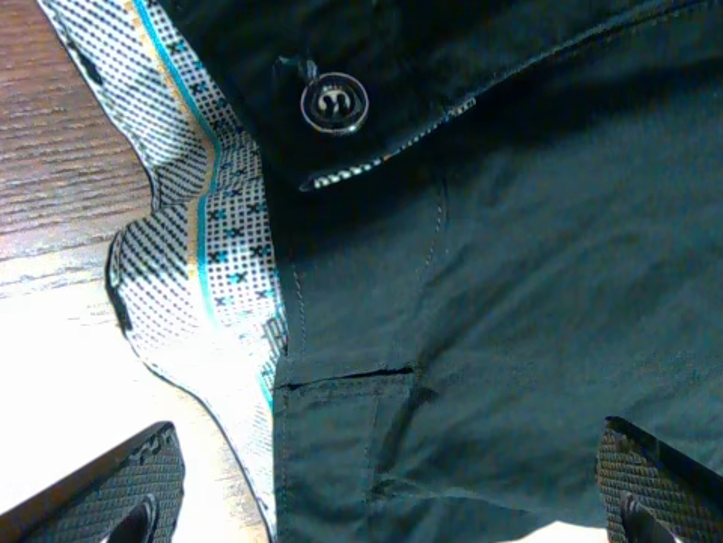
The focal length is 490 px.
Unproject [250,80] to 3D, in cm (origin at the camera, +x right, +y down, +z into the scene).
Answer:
(-2.7, -4.7, 12.2)

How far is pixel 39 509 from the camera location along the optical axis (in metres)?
0.065

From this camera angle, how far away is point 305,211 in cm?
12.9

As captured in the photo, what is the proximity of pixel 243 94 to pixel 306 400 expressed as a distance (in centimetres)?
10.9

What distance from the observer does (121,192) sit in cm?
14.0

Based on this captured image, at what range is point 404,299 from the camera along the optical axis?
0.500 ft

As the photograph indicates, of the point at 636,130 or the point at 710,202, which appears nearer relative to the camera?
the point at 636,130

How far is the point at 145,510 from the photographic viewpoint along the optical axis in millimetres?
84

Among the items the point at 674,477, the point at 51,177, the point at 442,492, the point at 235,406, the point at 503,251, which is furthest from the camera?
the point at 442,492

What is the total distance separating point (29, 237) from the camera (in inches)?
5.62

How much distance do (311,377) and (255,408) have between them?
2.9cm

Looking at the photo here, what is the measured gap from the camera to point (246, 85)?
0.401ft

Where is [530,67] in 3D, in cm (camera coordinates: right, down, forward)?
(4.8, -5.8, 13.5)

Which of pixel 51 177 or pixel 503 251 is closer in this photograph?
pixel 51 177

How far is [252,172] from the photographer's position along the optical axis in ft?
0.416

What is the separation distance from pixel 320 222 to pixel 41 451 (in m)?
0.146

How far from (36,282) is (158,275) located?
5.6 cm
